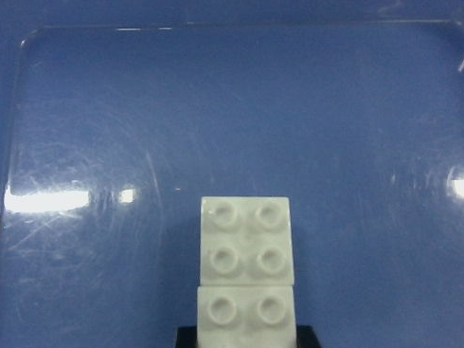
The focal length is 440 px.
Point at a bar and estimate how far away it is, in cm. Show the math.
Pixel: (246, 285)
Endpoints: (197, 293), (293, 293)
Size in pixels = 293 − 197 = 96 px
Physical size ≈ 3.2 cm
Distance = focal length × physical size / size in pixels = 440 × 3.2 / 96 = 14.7 cm
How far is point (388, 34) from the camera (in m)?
0.213
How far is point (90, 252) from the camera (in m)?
0.171
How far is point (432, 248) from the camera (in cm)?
17.4
